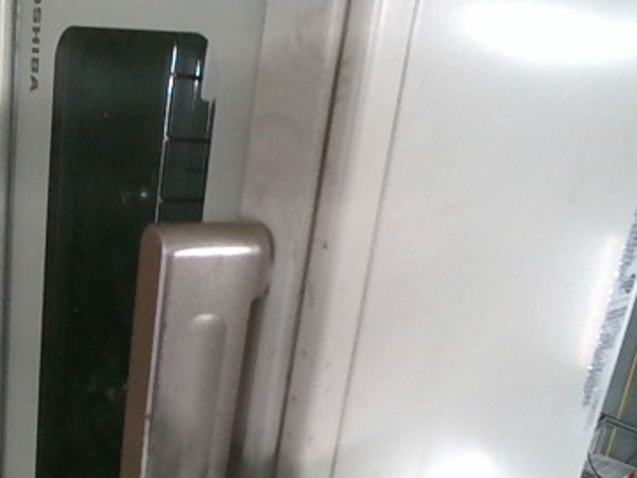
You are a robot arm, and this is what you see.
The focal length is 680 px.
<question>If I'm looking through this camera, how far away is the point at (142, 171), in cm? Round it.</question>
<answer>19 centimetres</answer>
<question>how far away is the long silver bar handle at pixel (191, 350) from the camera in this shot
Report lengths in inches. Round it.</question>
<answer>6 inches</answer>
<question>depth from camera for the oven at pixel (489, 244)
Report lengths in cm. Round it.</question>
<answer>19 centimetres</answer>
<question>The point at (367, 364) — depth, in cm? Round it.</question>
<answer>16 centimetres</answer>
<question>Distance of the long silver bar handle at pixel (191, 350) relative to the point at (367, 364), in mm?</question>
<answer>43 millimetres</answer>
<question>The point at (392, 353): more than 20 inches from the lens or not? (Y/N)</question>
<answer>N</answer>
